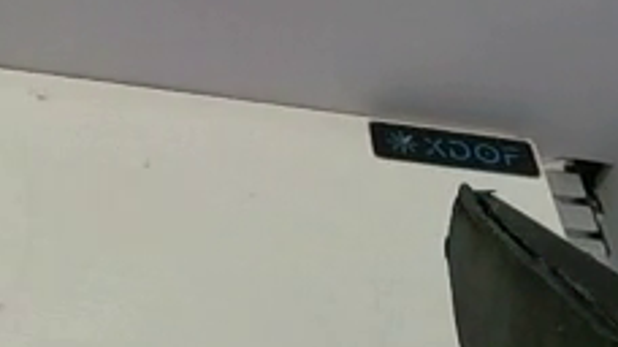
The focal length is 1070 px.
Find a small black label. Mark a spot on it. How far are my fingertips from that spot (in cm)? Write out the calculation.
Where the fingertips would meet: at (161, 216), depth: about 14.9 cm
Small black label: at (462, 150), depth: about 68.4 cm
Forward = object depth - fingertip depth = 68.4 - 14.9 = 53.5 cm
Right of the fingertips: about 17.0 cm
Down from the fingertips: about 1.8 cm
Distance = sqrt(forward^2 + right^2 + down^2) = sqrt(53.5^2 + 17.0^2 + 1.8^2) = 56.2 cm
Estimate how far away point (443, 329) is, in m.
0.57
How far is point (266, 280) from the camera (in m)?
0.57
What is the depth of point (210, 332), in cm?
54.4
